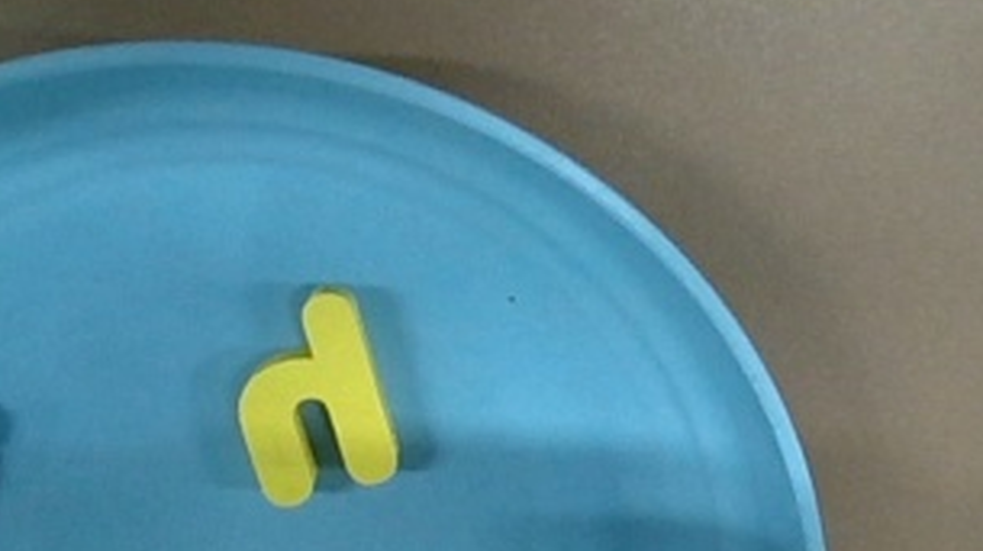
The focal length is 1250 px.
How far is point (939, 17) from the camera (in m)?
0.20
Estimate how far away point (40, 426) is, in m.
0.21
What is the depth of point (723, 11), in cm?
20.2
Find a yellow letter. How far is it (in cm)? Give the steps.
Location: (333, 372)
Endpoints: (242, 419), (378, 378)
Size in the image = √((378 - 242)² + (419 - 378)²) = 142 px
Actual size ≈ 2.3 cm
Distance from the camera = focal length · actual size / size in the image = 1250 · 2.3 / 142 = 20.2 cm
